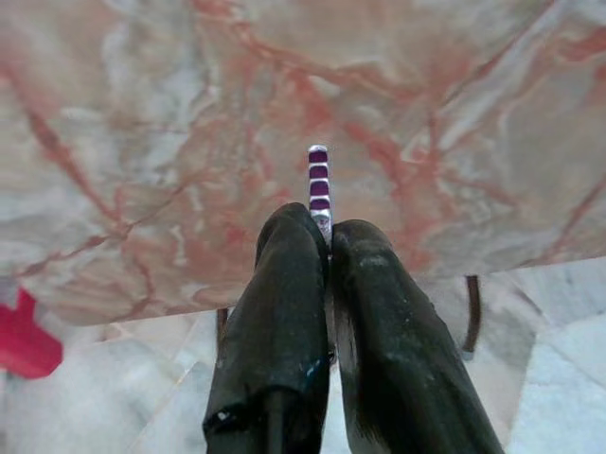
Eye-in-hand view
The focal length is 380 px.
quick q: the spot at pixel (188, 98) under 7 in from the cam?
No.
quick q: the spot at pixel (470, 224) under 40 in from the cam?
Yes.
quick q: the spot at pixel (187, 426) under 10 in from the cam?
No.
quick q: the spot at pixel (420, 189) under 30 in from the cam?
Yes.
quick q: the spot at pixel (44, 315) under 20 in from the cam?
No.
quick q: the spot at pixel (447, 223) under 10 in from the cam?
No.
